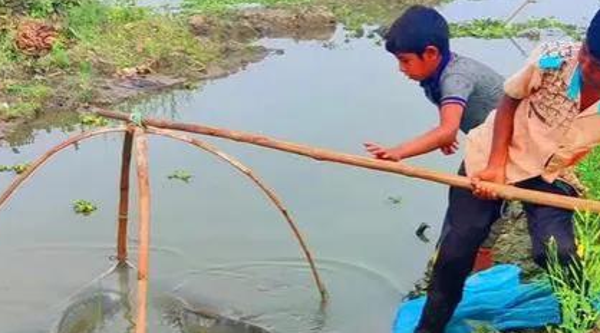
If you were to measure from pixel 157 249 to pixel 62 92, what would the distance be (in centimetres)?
410

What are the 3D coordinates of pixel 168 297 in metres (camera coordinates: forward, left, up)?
(4.57, 0.70, -0.70)

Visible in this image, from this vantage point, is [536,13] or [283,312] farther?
[536,13]

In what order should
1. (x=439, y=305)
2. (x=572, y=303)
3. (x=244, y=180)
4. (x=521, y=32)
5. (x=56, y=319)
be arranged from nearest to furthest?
(x=572, y=303) < (x=439, y=305) < (x=56, y=319) < (x=244, y=180) < (x=521, y=32)

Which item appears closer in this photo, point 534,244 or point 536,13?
point 534,244

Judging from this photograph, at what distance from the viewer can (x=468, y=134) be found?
11.4ft

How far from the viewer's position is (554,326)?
11.2ft

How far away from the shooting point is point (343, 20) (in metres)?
13.3

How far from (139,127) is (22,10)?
7.76m

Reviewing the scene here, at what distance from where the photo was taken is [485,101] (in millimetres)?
3755

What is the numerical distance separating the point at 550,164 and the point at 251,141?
3.52 feet

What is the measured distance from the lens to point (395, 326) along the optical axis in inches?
151

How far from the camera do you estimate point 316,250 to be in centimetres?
509

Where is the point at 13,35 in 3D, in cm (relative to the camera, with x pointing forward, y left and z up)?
(969, 322, 147)

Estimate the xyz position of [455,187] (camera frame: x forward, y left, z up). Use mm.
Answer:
(3185, -578, -77)

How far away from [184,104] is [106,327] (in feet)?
15.4

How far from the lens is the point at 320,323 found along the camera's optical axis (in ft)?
14.2

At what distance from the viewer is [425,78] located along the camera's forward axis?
3505 millimetres

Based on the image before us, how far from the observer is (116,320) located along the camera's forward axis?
14.3 ft

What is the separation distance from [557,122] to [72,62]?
24.2ft

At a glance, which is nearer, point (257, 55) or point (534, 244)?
point (534, 244)

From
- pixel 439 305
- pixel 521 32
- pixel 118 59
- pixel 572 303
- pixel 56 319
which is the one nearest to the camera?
pixel 572 303

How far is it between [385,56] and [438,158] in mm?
4335
